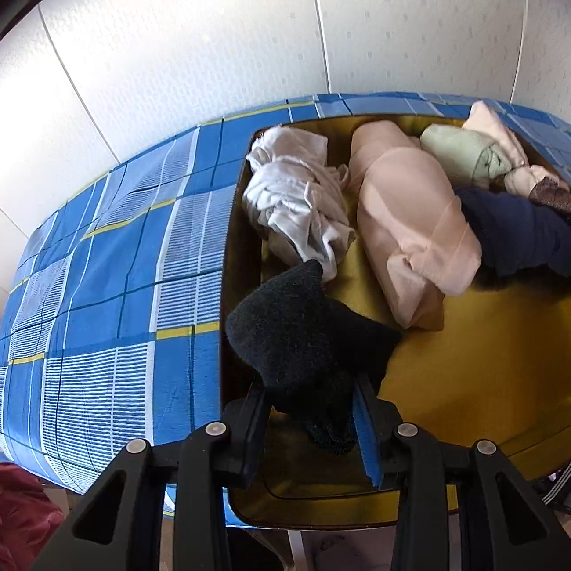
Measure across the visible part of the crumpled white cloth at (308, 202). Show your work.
True size ~ 6.2 cm
Opposite edges: (245, 211), (344, 198)
Size in the image = sqrt((344 - 245)**2 + (211 - 198)**2) = 100 px
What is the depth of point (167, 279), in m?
0.20
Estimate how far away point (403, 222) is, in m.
0.12
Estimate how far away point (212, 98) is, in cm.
30.1
